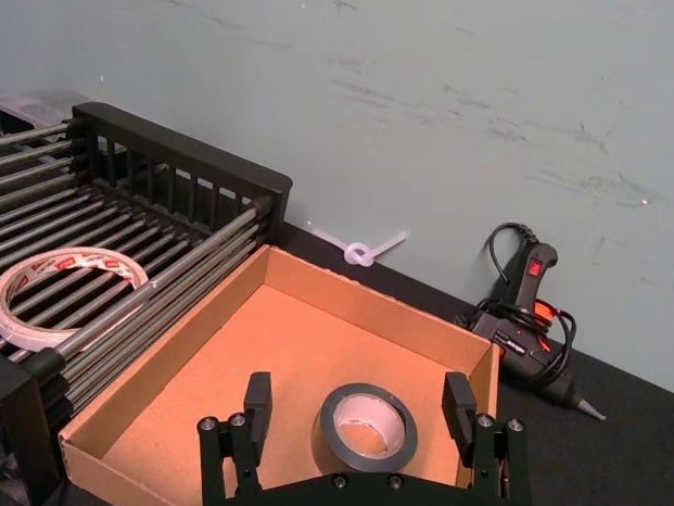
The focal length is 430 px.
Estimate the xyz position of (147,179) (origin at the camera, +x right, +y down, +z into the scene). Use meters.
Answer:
(-0.178, -0.069, 0.401)

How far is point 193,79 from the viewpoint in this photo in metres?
0.436

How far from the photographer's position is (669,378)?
14.48 inches

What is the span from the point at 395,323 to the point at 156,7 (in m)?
0.378

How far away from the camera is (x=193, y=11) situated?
40.2 centimetres

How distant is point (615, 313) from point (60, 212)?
0.494 m

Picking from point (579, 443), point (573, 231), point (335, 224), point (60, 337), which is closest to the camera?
point (60, 337)

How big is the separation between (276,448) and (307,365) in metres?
0.069

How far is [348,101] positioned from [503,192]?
15.4cm

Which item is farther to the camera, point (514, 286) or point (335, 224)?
point (335, 224)

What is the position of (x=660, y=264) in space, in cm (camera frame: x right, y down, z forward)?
(25.5, 0.9, 33.0)

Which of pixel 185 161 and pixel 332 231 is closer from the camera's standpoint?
pixel 185 161

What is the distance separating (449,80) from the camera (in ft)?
1.098

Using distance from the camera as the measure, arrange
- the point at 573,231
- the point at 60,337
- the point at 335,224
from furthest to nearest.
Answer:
the point at 335,224
the point at 573,231
the point at 60,337

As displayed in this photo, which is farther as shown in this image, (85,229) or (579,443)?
(85,229)

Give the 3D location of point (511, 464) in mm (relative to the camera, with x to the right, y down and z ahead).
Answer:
(58, 70, 139)

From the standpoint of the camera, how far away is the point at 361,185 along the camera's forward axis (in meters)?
0.408

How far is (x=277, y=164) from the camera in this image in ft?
1.438

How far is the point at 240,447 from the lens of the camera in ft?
0.473

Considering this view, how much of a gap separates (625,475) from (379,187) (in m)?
0.292

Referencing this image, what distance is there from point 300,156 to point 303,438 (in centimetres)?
26.4

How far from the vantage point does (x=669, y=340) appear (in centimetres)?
35.3

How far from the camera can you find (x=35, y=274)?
11.98 inches
